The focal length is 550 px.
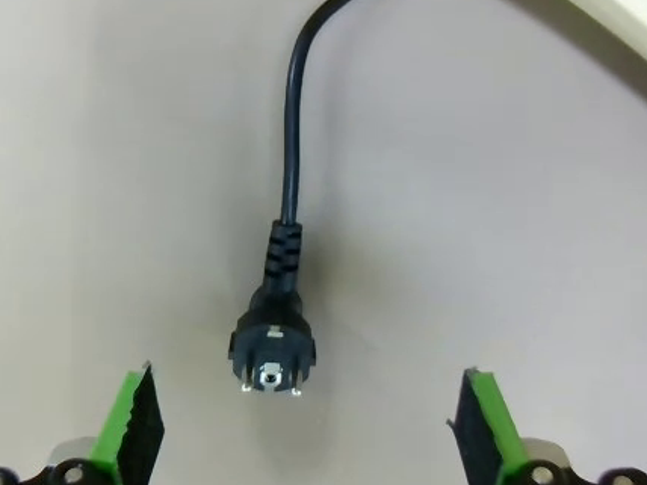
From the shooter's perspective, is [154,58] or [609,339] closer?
[154,58]

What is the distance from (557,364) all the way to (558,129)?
0.381 feet

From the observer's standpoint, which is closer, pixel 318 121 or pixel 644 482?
pixel 644 482

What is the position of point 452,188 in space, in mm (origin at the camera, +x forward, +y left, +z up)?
(243, -59, 24)

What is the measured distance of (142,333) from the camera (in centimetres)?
25.0

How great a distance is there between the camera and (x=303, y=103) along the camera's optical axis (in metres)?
0.237

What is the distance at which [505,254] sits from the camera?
248mm

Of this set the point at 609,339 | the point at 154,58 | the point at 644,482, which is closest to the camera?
the point at 644,482

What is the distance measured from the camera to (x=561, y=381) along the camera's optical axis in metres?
0.258

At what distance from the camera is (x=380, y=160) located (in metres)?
0.241

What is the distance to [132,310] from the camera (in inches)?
9.79

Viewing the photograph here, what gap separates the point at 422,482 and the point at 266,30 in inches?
9.26

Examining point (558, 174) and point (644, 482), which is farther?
point (558, 174)

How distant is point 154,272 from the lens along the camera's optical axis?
24.6cm

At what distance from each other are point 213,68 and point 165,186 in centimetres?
5.8

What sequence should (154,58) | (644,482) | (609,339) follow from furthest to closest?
(609,339)
(154,58)
(644,482)

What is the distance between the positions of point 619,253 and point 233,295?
191 millimetres

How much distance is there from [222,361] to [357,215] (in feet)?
0.307

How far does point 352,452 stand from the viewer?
26.1 cm

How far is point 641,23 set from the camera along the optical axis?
0.552 feet

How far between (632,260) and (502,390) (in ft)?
0.308

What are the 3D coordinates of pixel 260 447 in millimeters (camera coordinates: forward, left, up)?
(260, 30, -103)

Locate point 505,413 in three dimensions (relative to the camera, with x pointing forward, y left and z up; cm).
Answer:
(11.0, -4.0, -3.7)
